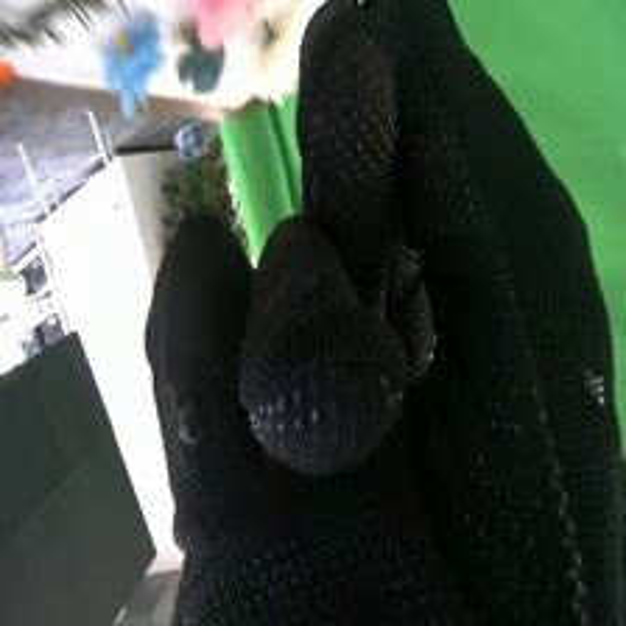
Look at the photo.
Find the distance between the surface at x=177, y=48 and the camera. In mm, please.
312
